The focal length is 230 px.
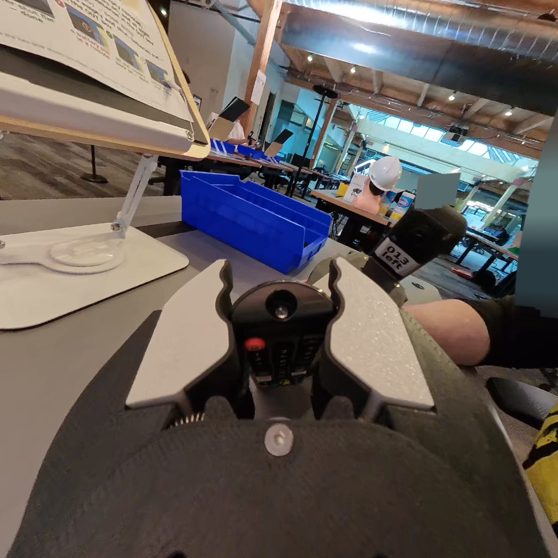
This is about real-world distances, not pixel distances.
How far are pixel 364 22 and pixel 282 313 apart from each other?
16.355ft

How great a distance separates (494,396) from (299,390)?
331 millimetres

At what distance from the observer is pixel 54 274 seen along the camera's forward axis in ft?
0.86

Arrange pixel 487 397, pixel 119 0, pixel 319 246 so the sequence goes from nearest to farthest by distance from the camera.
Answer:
1. pixel 119 0
2. pixel 487 397
3. pixel 319 246

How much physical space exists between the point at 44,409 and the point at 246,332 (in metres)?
0.17

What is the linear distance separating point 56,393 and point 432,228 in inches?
12.23

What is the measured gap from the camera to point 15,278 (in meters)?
0.24

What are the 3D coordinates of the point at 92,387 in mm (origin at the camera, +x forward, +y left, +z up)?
(63, 50, -29)

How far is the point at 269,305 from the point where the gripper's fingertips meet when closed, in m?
0.05

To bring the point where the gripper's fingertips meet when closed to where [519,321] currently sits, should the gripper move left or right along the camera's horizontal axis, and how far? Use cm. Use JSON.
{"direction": "right", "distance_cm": 34.3}

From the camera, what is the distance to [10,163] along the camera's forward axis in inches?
91.19

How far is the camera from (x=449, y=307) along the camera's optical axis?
362 mm

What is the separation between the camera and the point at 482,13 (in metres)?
2.48

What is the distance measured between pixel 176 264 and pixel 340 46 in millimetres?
4823

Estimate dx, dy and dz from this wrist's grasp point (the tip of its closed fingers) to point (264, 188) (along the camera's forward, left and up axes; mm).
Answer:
(471, 38, 227)

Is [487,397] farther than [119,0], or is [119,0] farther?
[487,397]

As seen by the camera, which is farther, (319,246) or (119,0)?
(319,246)

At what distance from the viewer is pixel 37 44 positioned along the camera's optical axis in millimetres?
184

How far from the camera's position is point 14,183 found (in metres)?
1.99

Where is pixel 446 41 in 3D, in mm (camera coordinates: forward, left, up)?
(3027, -2166, 3064)

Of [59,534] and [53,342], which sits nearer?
[59,534]

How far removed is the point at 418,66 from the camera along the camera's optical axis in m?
3.24

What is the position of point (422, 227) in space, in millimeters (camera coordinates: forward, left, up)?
(192, -117, 42)

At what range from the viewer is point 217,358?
0.07 meters

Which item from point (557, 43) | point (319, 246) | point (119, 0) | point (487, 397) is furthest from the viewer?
point (557, 43)

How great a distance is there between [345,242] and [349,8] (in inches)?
127.10

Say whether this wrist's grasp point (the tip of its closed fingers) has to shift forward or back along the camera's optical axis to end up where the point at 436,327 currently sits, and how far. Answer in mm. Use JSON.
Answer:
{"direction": "forward", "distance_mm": 200}
